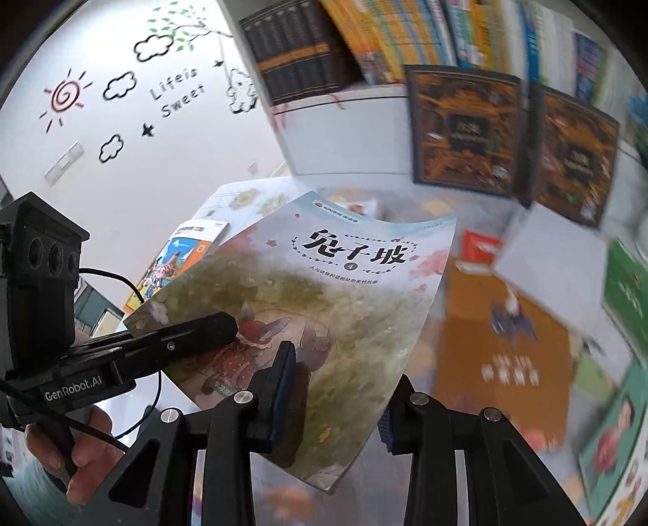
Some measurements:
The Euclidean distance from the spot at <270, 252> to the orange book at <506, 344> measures 9.9 inches.
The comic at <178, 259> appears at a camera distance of 18.5 inches.
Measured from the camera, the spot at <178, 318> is 5.5 inches away.
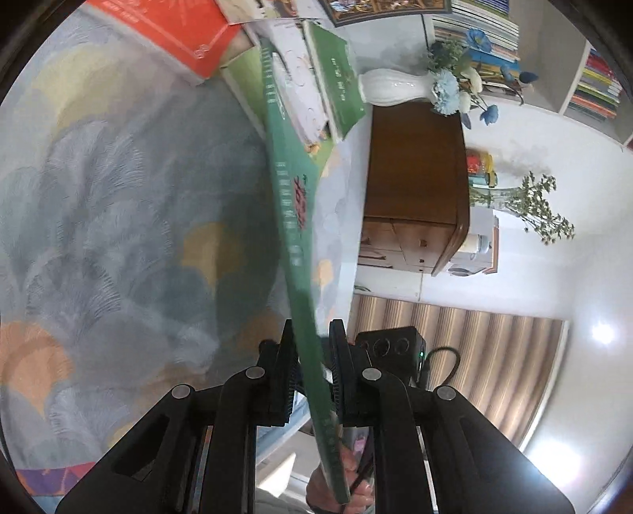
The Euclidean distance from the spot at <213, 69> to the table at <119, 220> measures 4.5 inches.
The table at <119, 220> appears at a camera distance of 3.7 inches.
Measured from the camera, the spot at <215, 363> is 6.6 inches away.
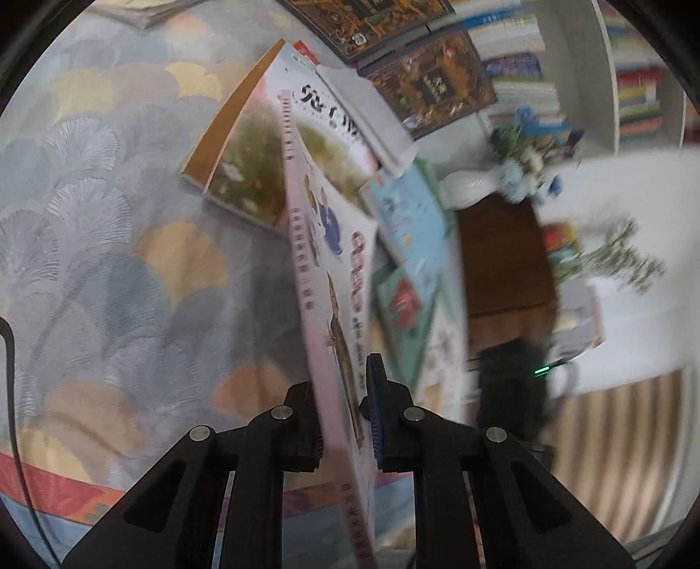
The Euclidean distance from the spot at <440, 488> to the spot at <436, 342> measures 12.3 inches.
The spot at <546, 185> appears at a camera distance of 20.3 inches.
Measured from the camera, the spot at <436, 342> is 13.5 inches away.
